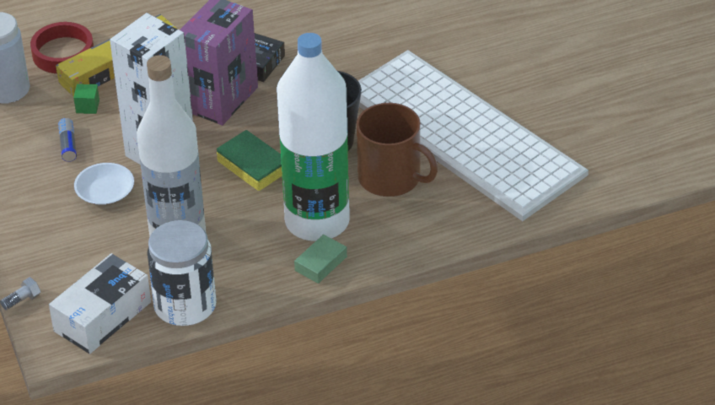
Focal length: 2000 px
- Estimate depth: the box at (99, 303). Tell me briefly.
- From where the picture was taken, the box at (99, 303) is about 8.3 feet away.
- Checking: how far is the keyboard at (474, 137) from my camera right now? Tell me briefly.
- Measured from the camera, the keyboard at (474, 137) is 9.2 feet away.
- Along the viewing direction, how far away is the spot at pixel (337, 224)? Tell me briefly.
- Measured from the camera, the spot at pixel (337, 224) is 8.8 feet away.
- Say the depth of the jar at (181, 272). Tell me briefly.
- The estimated depth of the jar at (181, 272) from the camera is 8.2 feet.
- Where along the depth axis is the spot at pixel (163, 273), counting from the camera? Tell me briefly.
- The distance from the camera to the spot at pixel (163, 273) is 8.2 feet.
